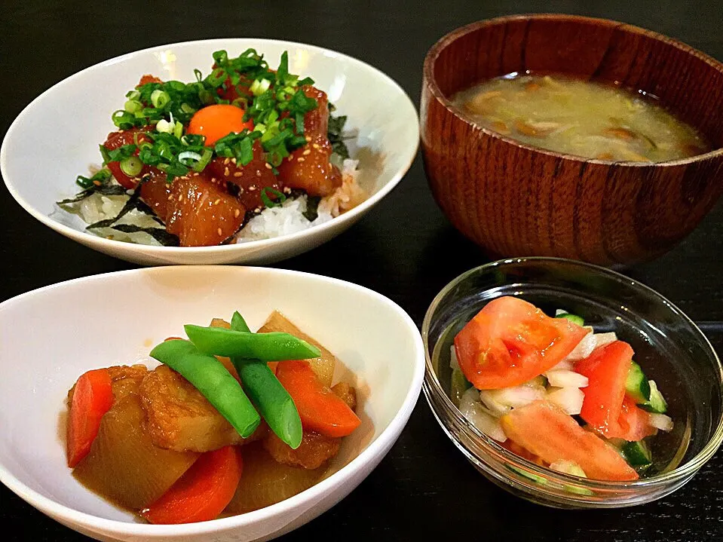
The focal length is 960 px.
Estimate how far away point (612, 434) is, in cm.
39.5
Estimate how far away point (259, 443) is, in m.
0.383
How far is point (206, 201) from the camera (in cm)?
47.4
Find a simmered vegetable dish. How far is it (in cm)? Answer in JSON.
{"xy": [211, 423], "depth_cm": 36.0}
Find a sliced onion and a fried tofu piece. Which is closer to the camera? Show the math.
Sliced onion: pixel (517, 395), depth ≈ 40.3 cm
Fried tofu piece: pixel (185, 416), depth ≈ 35.6 cm
Depths: 35.6 < 40.3
Closer: fried tofu piece
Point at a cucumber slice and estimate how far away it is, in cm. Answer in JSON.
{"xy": [637, 384], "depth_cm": 40.6}
